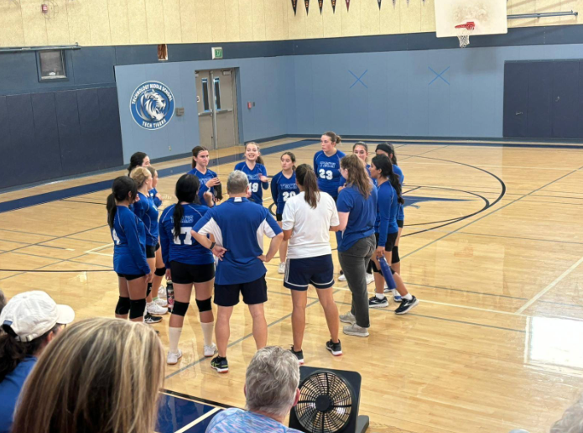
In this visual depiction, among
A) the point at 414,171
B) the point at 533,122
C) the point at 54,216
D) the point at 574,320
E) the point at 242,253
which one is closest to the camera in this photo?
the point at 242,253

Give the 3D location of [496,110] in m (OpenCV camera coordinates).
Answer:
(6.49, -3.36, 21.00)

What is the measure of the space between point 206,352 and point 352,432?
8.41ft

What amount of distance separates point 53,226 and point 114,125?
21.9 ft

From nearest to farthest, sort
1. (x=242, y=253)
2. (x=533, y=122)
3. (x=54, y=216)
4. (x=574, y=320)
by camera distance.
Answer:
(x=242, y=253)
(x=574, y=320)
(x=54, y=216)
(x=533, y=122)

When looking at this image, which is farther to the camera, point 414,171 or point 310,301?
point 414,171

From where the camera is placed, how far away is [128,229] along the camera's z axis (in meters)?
5.91

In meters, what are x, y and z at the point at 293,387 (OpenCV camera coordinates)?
(0.01, 0.75, 2.90)

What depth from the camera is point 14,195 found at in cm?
1535

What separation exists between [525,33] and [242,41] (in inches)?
353

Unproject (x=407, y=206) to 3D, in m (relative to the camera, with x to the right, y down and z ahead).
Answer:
(2.22, -0.18, 12.68)

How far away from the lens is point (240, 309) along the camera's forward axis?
771cm

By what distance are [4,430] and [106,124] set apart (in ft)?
54.2

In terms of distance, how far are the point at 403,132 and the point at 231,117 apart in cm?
596

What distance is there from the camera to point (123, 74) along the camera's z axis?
18.3 meters

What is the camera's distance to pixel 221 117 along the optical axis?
22234 millimetres

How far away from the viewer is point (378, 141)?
2244 centimetres

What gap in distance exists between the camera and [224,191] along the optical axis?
15.0 metres

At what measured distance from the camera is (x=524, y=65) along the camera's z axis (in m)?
20.2

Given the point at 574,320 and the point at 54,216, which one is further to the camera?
the point at 54,216

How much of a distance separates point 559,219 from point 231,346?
7016 mm

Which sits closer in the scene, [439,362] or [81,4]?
[439,362]

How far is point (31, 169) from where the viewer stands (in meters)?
16.2
